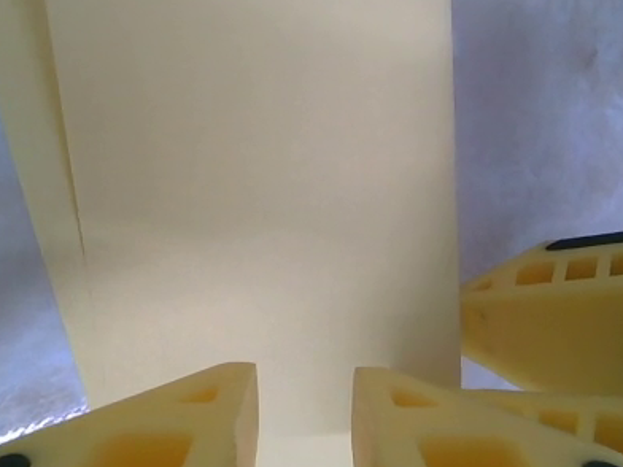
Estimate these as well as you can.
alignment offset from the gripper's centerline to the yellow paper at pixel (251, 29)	left 0.01m, up 0.04m
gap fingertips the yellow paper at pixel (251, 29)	0.06m
